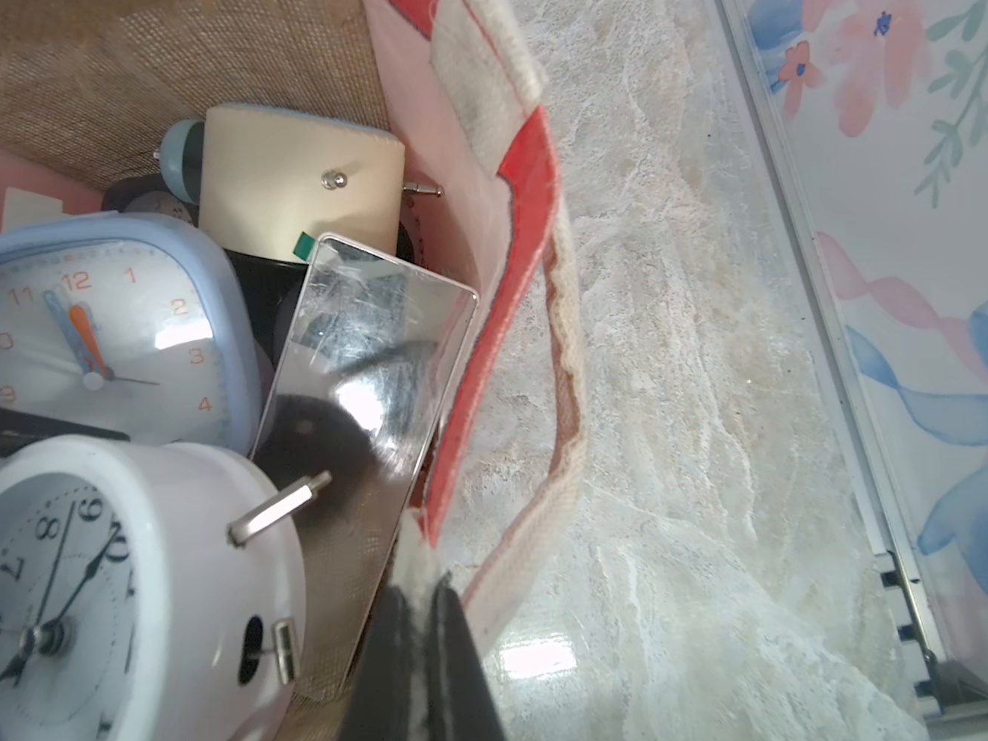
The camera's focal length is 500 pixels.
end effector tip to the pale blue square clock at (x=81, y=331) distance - 16 cm
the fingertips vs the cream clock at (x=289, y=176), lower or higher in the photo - lower
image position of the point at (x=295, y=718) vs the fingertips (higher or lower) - lower
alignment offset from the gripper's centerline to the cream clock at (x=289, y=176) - left: 6 cm; up: 5 cm
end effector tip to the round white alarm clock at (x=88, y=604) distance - 8 cm
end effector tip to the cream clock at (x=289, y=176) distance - 16 cm
